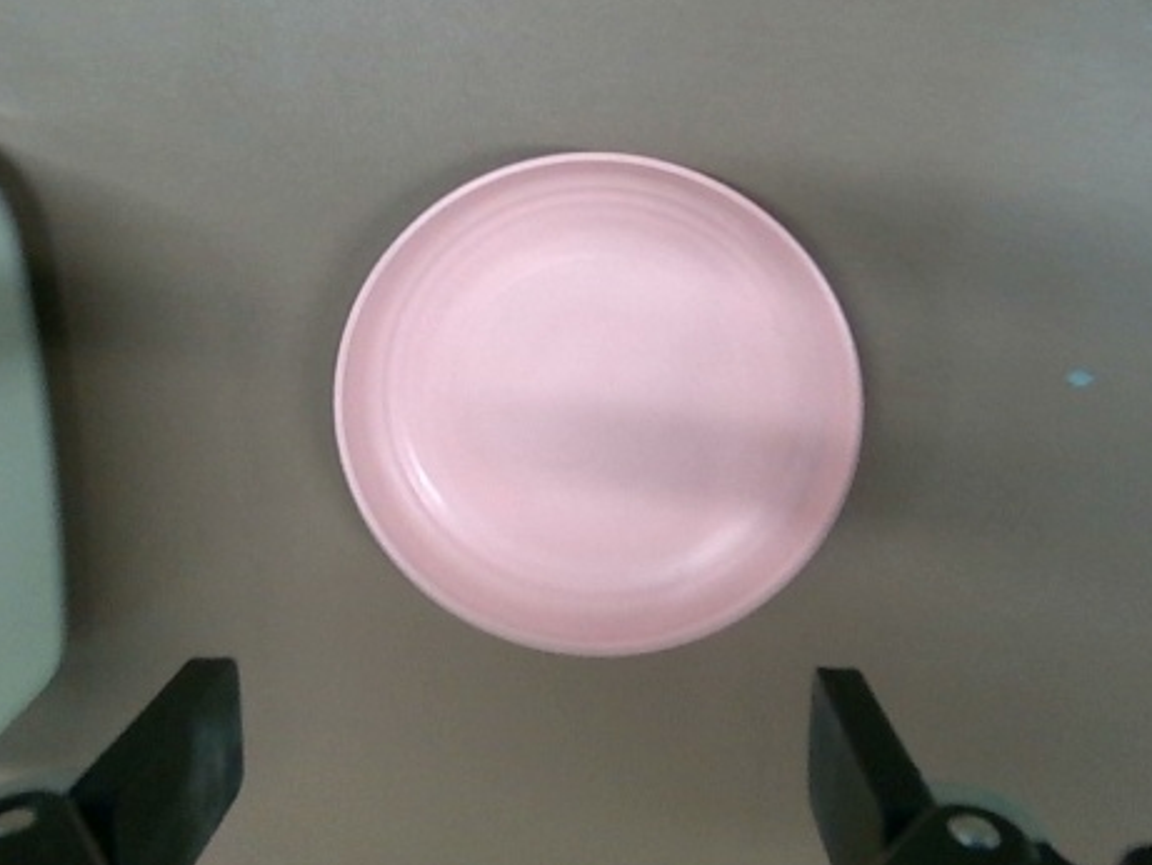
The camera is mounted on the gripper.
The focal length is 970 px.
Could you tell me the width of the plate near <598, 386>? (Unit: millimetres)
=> 202 mm
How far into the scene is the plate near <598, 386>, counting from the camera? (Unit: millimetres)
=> 388 mm
